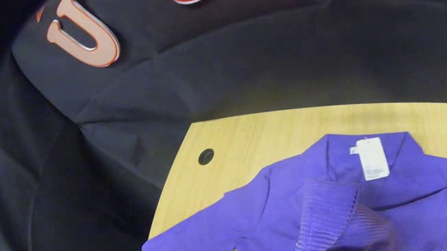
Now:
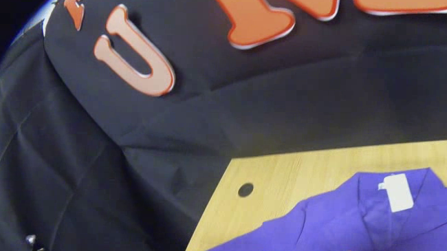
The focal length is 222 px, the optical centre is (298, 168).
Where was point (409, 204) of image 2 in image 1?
[384, 172]
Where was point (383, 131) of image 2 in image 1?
[355, 89]
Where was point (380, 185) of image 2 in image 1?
[352, 149]
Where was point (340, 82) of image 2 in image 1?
[304, 34]
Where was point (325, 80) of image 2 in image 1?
[287, 33]
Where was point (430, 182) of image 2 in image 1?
[408, 148]
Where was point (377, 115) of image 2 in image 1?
[349, 73]
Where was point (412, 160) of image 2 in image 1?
[388, 122]
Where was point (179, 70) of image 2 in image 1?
[123, 37]
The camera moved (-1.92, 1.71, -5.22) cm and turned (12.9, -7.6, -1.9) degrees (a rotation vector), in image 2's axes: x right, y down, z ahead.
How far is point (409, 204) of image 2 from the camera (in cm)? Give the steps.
Same point in image 1: (384, 172)
Lens distortion: too large to triangulate
Estimated depth: about 41.0 cm
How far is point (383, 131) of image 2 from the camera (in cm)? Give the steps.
Same point in image 1: (355, 89)
Lens distortion: too large to triangulate
Estimated depth: about 49.1 cm
